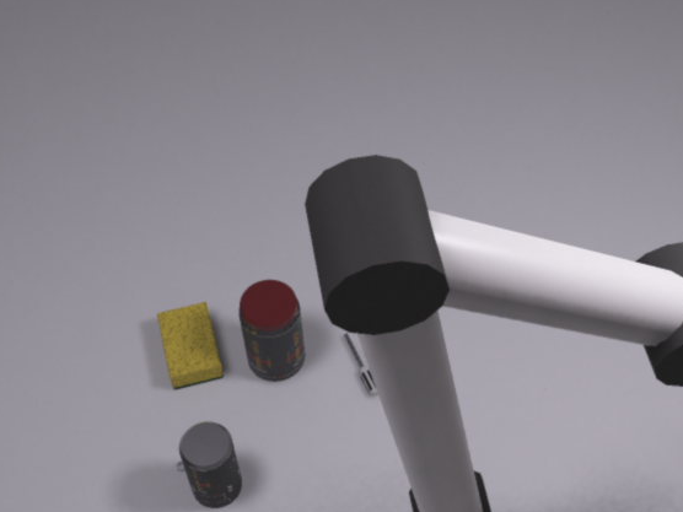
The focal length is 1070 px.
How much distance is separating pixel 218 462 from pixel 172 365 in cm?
22.2

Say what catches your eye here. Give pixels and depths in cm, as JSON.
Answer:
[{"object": "screwdriver", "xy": [362, 370], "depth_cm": 149.1}, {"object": "sponge", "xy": [189, 345], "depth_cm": 149.7}, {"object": "can", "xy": [210, 464], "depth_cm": 129.7}, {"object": "jar", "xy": [272, 330], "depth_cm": 139.6}]

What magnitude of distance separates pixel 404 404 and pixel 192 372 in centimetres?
62.9

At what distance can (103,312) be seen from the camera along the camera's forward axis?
158.0cm

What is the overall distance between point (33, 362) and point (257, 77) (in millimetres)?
640

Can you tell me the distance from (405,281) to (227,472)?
67.5 cm

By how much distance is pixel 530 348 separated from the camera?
1.52 metres

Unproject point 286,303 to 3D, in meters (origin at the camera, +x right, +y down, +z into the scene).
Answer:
(-0.072, 0.063, 1.406)

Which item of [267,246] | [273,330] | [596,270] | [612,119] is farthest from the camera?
[612,119]

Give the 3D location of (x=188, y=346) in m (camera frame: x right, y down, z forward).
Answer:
(-0.213, 0.127, 1.496)

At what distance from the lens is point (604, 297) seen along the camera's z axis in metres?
0.85

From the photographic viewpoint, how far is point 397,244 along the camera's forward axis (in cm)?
71.5

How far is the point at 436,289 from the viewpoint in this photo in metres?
0.74

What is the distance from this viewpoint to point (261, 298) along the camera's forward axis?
141.2 cm

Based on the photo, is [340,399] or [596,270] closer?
[596,270]

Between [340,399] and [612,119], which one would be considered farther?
[612,119]

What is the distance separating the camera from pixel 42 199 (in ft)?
5.62

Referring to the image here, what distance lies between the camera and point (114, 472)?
4.684 ft
